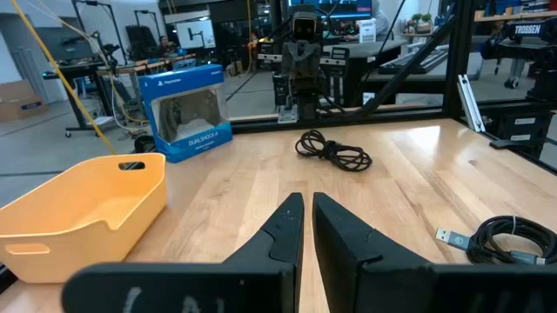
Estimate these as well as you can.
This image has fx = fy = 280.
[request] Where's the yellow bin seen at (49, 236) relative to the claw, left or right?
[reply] Left.
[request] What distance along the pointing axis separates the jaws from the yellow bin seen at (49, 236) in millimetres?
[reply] 127 millimetres.
